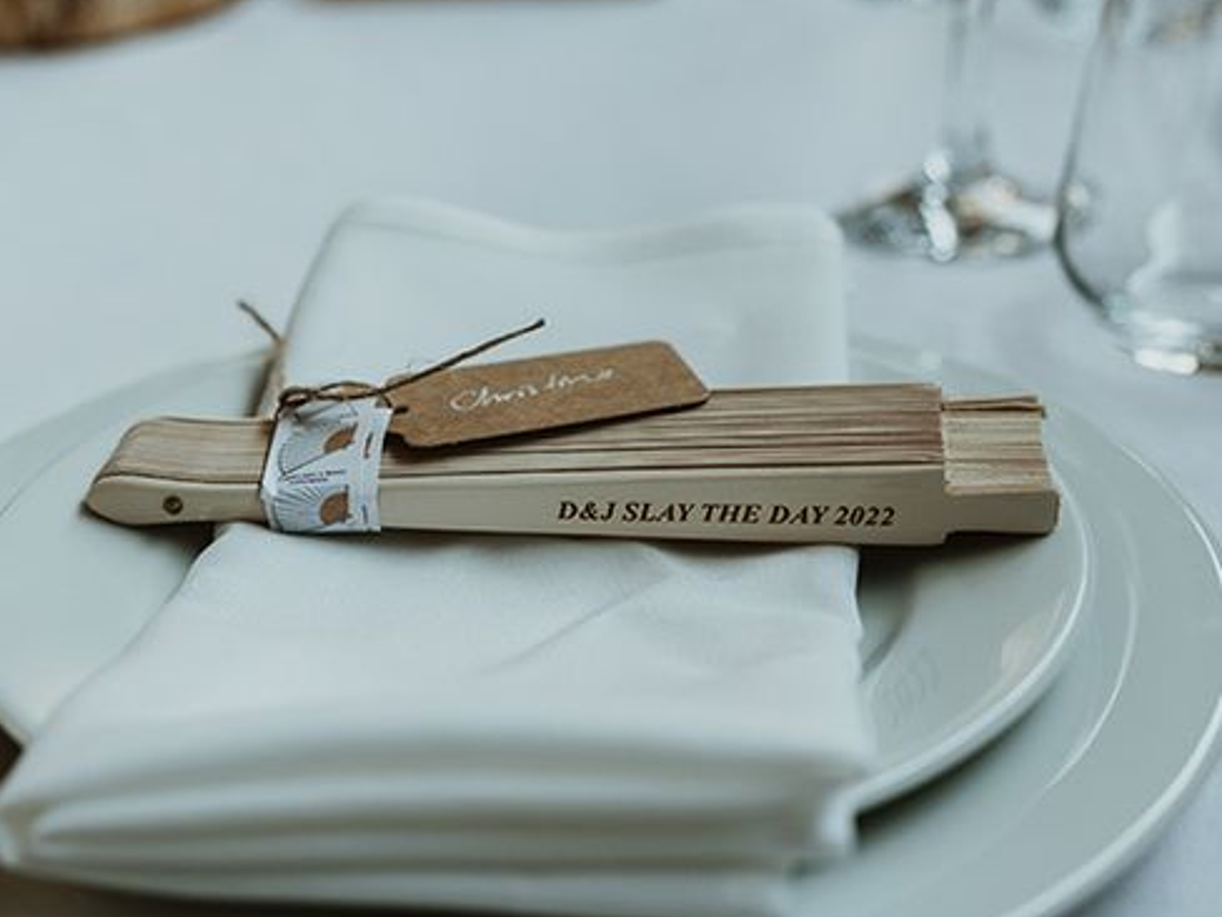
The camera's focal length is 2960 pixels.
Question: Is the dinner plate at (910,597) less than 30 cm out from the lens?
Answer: nope

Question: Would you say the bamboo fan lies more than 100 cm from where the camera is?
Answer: nope

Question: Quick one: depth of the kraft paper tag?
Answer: around 68.2 cm

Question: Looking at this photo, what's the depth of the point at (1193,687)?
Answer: around 60.5 cm

